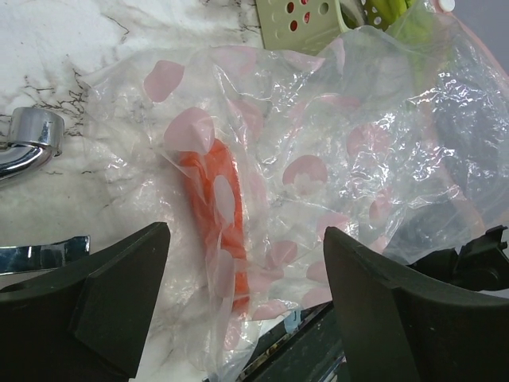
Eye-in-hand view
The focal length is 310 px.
What's the camera depth reading for the pale green basket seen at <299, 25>?
(A) 414 millimetres
(B) 661 millimetres
(C) 259 millimetres
(D) 163 millimetres
C
Sideways adjustment for the pale green basket?
(A) 42 millimetres right
(B) 42 millimetres left
A
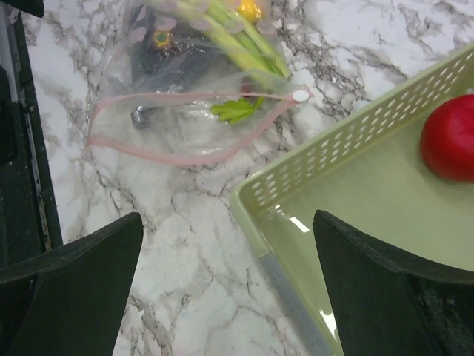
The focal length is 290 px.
What's the camera depth reading for the yellow lemon seen at <249, 11>?
(A) 160 millimetres
(B) 532 millimetres
(C) 356 millimetres
(D) 239 millimetres
C
Sideways adjustment for the yellow lemon seen at <249, 11>?
(A) 21 millimetres left
(B) 21 millimetres right
B
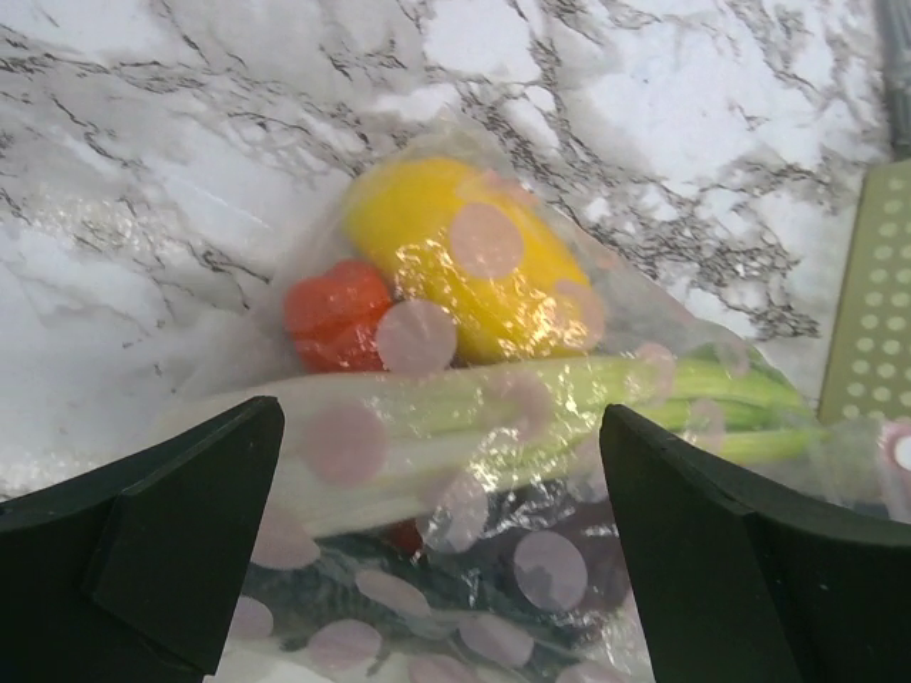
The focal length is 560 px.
What's the camera depth reading for the yellow lemon?
(A) 185 millimetres
(B) 260 millimetres
A
Sideways adjustment for the red fake food seen at <333, 309>?
(A) 35 millimetres right
(B) 35 millimetres left
B
